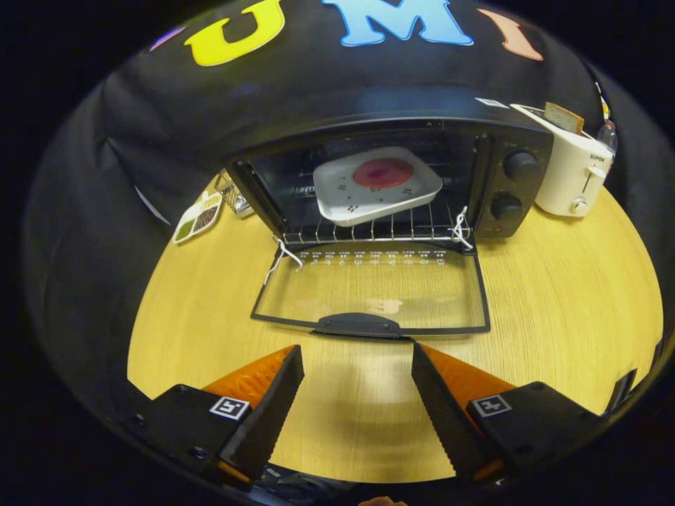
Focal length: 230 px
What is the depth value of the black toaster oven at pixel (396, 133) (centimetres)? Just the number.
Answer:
16.4
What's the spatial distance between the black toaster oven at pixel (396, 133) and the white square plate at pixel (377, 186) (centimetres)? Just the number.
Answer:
12.6
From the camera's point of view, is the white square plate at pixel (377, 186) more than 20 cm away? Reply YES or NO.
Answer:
YES.
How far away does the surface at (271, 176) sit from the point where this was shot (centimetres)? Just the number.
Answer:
28.5
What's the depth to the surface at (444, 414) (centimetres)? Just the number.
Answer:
6.7
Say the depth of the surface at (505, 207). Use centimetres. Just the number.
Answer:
18.9
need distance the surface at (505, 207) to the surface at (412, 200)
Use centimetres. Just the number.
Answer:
11.2
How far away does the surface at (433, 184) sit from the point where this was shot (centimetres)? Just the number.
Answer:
25.4
